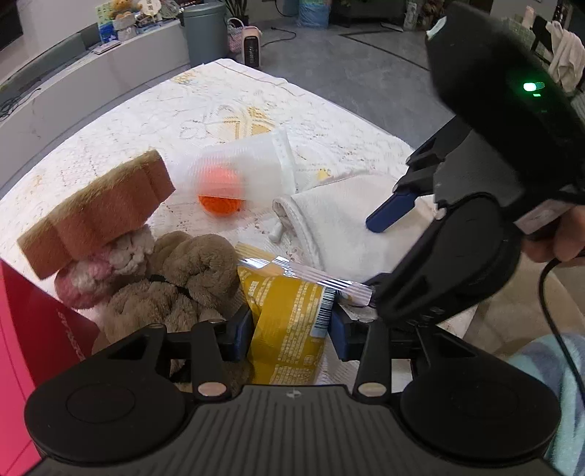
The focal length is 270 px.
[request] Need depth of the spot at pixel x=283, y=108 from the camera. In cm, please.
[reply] About 32.4 cm.
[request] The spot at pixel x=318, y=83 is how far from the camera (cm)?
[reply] About 112.8 cm.
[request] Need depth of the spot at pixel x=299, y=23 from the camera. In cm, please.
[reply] About 169.1 cm.
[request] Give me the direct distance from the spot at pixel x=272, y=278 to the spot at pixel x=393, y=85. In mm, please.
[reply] About 1447 mm.
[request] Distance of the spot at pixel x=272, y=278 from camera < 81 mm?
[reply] No.
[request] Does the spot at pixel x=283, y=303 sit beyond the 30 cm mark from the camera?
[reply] No.
